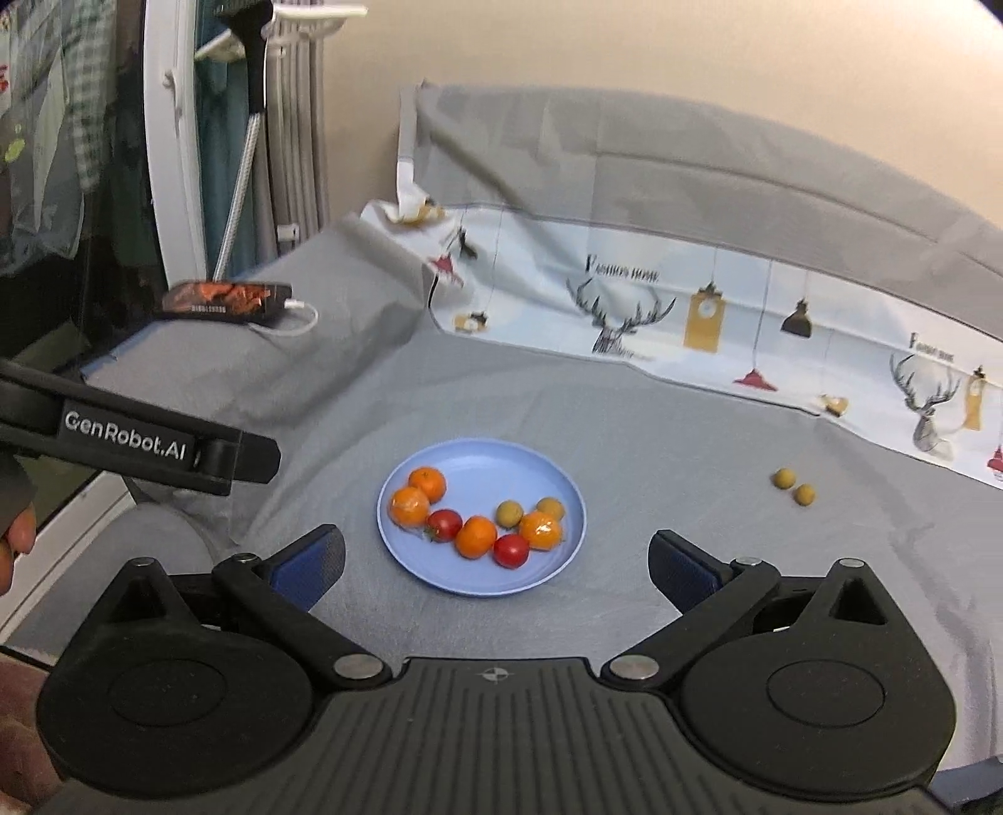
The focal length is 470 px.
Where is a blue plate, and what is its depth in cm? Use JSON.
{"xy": [486, 471], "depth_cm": 48.7}
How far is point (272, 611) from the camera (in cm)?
6.9
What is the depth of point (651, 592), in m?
0.38
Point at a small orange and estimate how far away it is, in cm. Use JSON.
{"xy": [426, 479], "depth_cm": 44.2}
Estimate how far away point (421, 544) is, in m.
0.41
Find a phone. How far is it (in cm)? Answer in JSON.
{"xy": [193, 298], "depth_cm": 42.6}
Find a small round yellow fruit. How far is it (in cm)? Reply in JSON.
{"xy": [509, 513], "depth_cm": 42.8}
